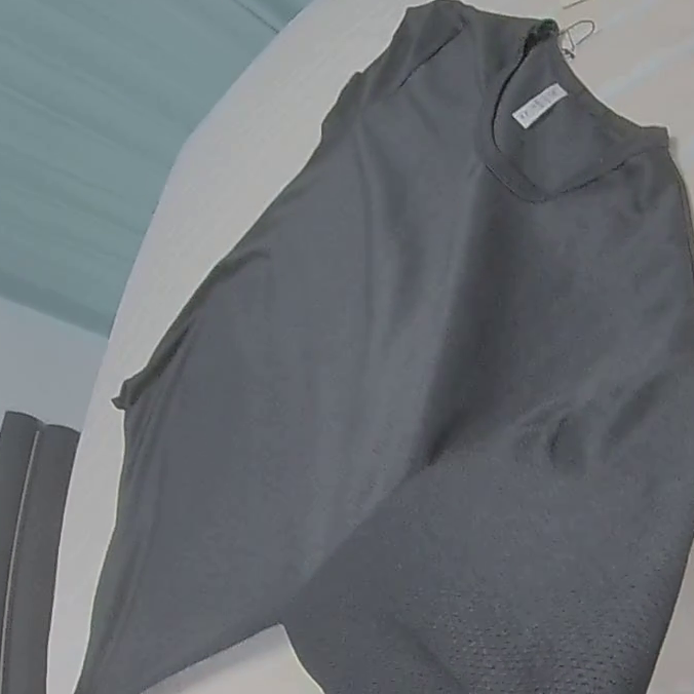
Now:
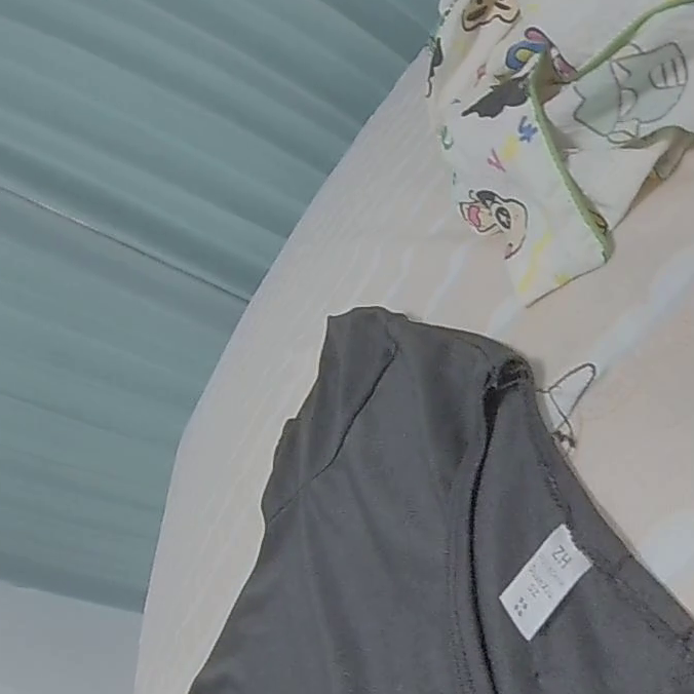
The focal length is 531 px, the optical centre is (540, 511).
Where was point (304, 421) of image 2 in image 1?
[372, 70]
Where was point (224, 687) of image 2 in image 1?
[249, 265]
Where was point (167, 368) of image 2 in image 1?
[179, 83]
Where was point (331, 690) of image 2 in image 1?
[372, 199]
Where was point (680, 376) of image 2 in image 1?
[635, 32]
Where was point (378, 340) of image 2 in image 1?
[450, 20]
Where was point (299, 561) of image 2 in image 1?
[354, 148]
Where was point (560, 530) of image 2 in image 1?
[555, 84]
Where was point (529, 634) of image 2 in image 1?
[526, 123]
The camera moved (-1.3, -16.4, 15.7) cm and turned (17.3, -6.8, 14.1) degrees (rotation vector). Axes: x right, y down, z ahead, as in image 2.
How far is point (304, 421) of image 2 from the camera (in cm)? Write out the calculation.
In image 1: (372, 70)
Lens distortion: too large to triangulate
Estimated depth ≈ 35.6 cm
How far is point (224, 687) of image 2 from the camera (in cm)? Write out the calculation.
In image 1: (249, 265)
Lens distortion: too large to triangulate
Estimated depth ≈ 35.9 cm
